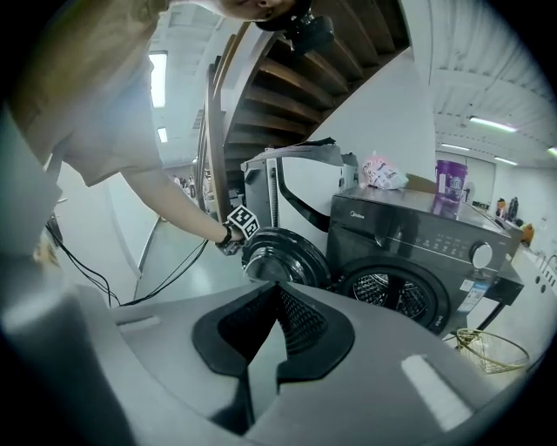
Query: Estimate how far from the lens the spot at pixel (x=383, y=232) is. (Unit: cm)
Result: About 32.1 cm.
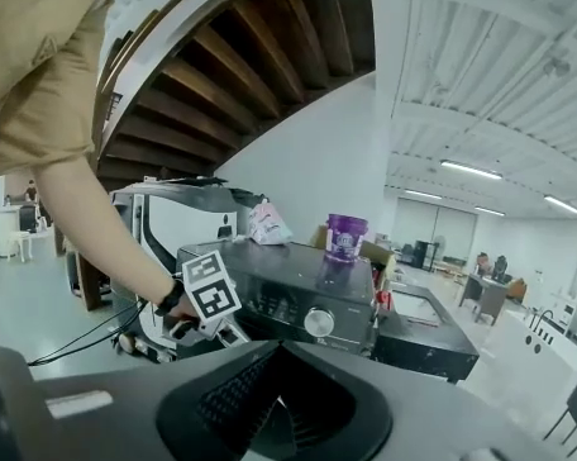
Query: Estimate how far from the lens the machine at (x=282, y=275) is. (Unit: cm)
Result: About 46.3 cm.
